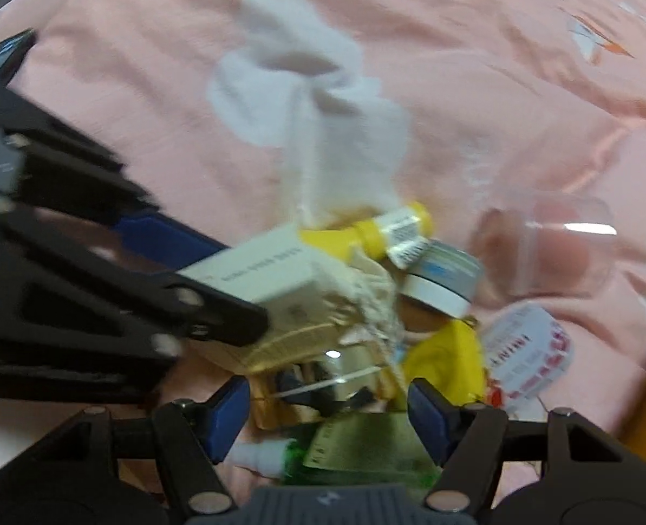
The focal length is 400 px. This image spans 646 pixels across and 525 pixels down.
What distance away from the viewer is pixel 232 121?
19.7 cm

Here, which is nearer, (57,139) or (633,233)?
(57,139)

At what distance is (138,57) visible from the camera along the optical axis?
171 mm

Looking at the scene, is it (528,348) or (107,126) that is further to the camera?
(528,348)

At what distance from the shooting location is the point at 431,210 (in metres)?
0.23

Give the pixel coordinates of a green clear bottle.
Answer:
(364, 452)

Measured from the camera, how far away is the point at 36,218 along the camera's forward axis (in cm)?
8.4

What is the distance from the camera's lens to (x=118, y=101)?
0.545 ft

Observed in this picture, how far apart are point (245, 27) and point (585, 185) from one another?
248 millimetres

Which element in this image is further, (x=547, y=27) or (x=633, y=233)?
(x=547, y=27)

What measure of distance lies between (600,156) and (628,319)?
135mm

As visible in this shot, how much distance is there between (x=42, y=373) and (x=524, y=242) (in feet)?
0.68

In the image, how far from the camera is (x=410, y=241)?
222 millimetres

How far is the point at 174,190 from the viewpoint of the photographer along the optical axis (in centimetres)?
18.8

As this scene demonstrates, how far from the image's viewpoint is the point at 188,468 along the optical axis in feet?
0.21

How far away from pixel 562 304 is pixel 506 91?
14.2 cm

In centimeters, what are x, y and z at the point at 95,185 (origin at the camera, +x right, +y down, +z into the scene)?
(-8.1, -2.8, 12.7)

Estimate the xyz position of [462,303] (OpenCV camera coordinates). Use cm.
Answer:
(7.4, 2.1, 20.8)
